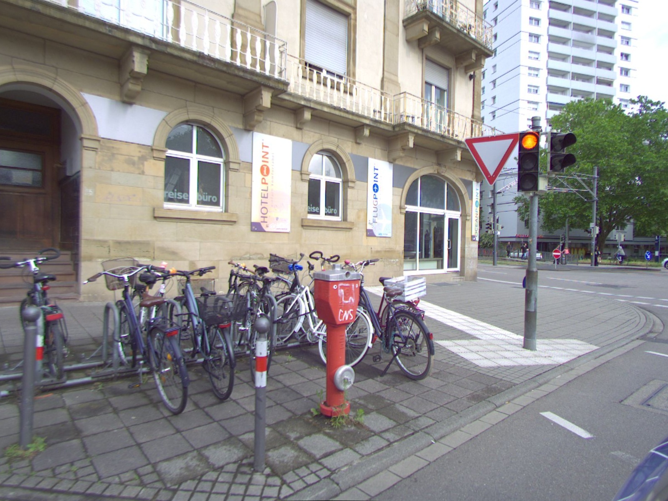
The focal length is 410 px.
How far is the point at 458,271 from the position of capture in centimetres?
1571

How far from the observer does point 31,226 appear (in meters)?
9.03

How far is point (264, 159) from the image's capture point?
382 inches

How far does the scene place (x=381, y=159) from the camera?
1236cm

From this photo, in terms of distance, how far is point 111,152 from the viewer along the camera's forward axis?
755 centimetres

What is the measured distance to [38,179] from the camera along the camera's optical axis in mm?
9138

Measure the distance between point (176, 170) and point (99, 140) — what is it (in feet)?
10.2

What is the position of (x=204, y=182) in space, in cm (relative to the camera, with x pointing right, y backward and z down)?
(-333, -1059, -168)

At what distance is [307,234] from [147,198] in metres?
3.98

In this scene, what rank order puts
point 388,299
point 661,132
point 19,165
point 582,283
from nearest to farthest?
point 388,299, point 19,165, point 582,283, point 661,132

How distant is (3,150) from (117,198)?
11.1ft

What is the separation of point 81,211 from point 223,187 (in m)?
2.91

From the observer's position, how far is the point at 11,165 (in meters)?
8.81

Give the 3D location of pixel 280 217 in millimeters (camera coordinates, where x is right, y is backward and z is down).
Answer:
(-1309, -10050, -767)

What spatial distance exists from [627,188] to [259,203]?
183ft

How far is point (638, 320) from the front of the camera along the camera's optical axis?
865cm

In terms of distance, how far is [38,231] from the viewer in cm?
912

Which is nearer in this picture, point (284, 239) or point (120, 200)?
point (120, 200)

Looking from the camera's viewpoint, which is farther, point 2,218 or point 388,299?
point 2,218

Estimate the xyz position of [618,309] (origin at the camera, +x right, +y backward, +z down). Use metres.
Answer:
(6.73, -9.87, 1.35)

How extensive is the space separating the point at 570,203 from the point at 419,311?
53.9 meters

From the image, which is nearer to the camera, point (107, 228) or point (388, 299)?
point (388, 299)

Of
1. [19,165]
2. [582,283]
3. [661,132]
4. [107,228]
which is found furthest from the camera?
[661,132]
